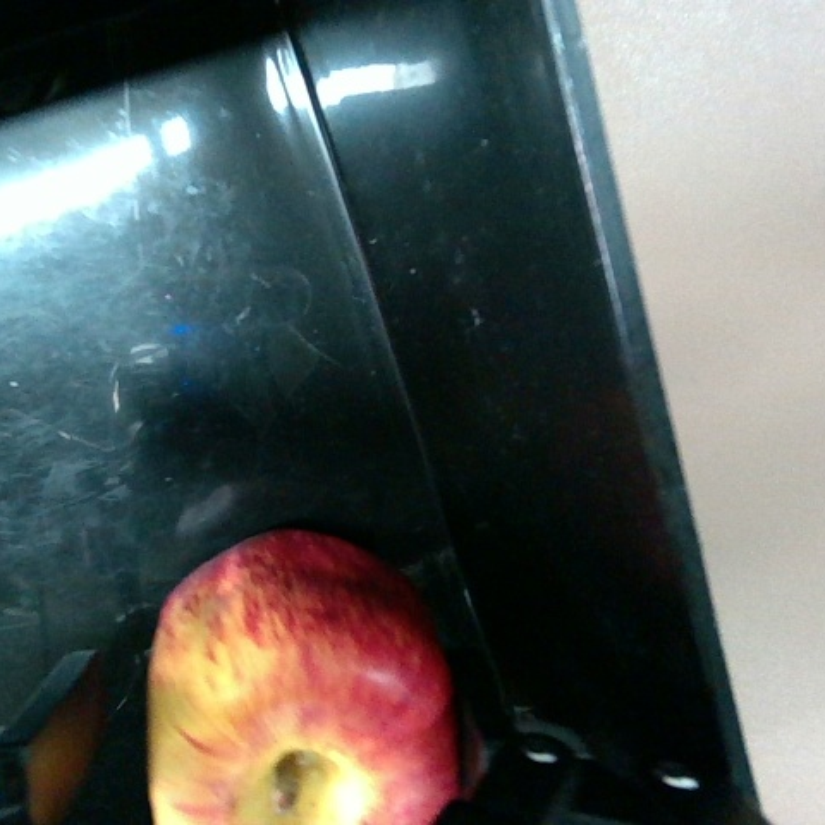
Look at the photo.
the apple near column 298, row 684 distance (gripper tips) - 5.4 cm
